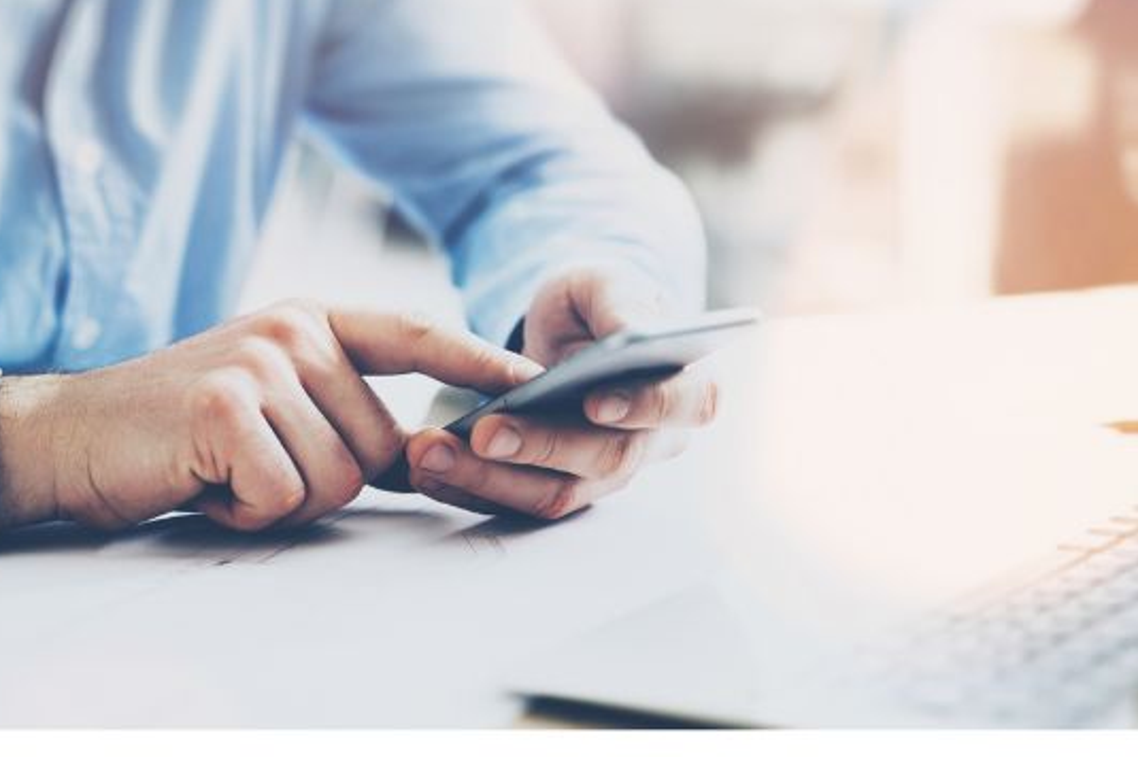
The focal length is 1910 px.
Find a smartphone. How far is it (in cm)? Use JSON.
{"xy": [615, 364], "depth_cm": 65.6}
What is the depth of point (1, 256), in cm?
92.9
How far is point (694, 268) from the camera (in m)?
0.954
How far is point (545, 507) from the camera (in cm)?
72.5
